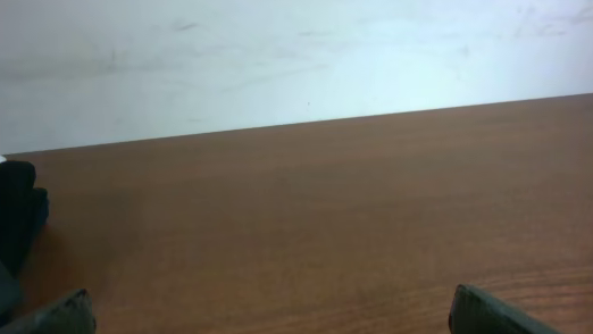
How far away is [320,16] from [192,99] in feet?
0.775

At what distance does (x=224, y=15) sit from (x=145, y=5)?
110 millimetres

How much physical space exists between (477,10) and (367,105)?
22.0cm

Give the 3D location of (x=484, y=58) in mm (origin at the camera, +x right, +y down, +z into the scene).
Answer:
(316, -183, 642)

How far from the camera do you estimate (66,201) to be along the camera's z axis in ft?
1.466

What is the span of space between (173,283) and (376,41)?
471mm

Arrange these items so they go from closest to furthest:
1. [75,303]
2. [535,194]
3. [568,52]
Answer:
[75,303] → [535,194] → [568,52]

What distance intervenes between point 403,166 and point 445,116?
20.1 centimetres

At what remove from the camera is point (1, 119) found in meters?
0.544

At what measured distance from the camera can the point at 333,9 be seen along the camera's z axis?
562 mm

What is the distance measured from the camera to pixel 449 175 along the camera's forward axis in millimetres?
477

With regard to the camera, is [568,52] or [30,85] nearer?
[30,85]

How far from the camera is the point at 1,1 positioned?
0.477 meters

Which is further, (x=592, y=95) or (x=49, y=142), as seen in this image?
(x=592, y=95)

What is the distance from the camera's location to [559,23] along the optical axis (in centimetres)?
63.5

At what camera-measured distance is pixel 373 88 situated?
632mm

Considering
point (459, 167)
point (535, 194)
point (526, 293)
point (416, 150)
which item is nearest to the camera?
point (526, 293)

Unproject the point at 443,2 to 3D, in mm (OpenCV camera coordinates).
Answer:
(226, -253, 586)

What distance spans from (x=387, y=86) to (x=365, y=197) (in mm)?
270

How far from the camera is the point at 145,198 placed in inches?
17.62

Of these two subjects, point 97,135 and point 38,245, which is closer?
point 38,245

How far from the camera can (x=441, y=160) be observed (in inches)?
20.06

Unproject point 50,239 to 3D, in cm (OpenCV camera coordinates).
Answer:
(-26.8, 7.9, 38.3)
